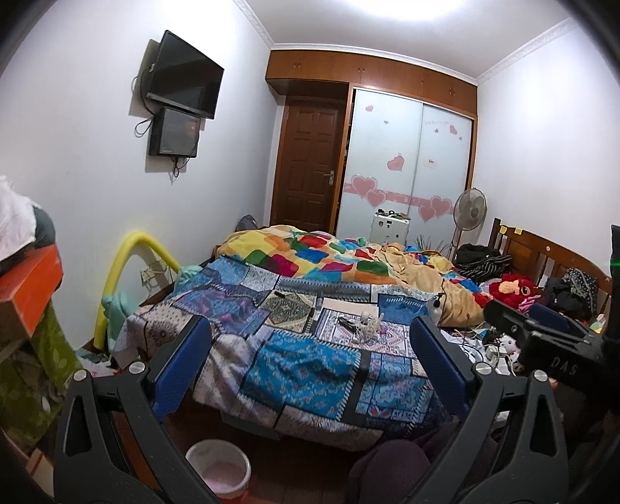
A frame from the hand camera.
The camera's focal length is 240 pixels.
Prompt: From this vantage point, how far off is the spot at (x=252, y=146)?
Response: approx. 2.43 m

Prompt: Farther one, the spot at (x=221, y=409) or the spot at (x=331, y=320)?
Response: the spot at (x=331, y=320)

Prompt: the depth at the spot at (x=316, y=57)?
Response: approx. 2.06 m

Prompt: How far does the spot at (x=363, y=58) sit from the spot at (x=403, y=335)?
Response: approx. 2.77 m

